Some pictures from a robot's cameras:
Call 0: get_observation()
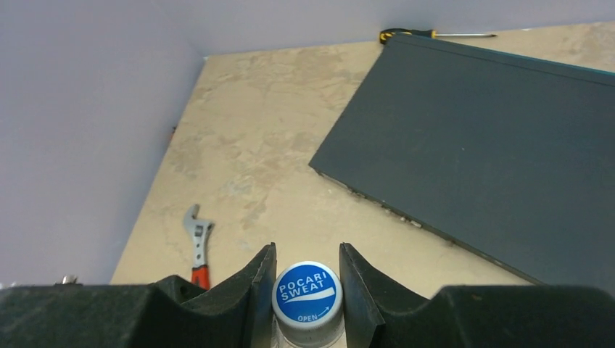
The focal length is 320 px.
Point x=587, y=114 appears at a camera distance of 39.3 cm.
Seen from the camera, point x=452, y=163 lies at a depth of 43.2 cm.
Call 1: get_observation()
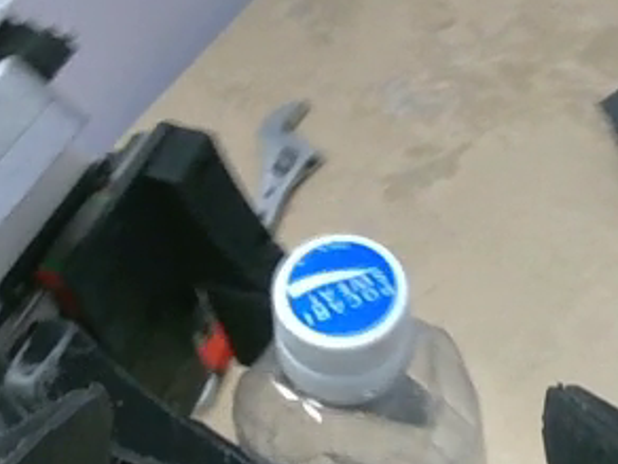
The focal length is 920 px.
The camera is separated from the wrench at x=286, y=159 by 71.5 cm.
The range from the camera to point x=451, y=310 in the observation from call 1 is 59.2 cm.
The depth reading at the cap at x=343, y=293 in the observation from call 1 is 19.8 cm.
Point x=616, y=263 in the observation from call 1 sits 55.4 cm from the camera.
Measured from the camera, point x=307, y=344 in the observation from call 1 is 19.4 cm away.
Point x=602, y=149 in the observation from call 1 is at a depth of 59.9 cm.
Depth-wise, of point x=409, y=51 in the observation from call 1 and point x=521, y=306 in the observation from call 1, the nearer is point x=521, y=306 in the observation from call 1.
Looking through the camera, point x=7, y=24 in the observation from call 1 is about 22.1 cm away.
